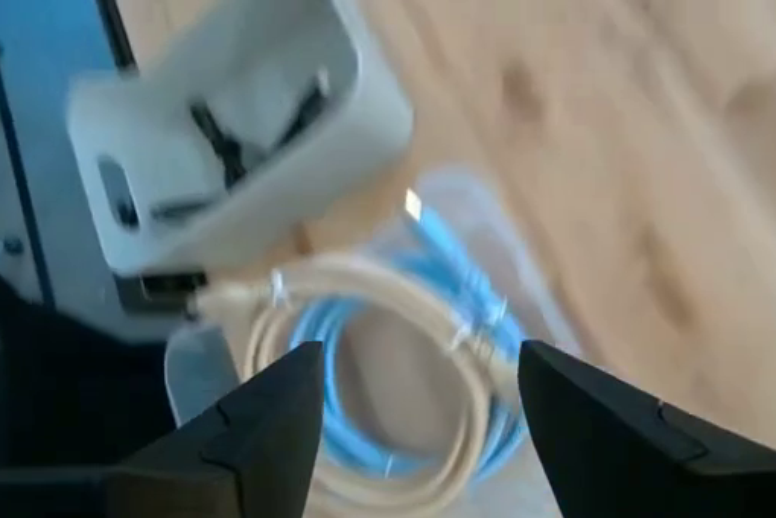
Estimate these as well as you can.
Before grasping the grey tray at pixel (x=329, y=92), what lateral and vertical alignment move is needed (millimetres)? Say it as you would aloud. left: forty-five millimetres, up: fifty-four millimetres
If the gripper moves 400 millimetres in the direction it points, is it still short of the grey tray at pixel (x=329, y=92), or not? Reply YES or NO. NO
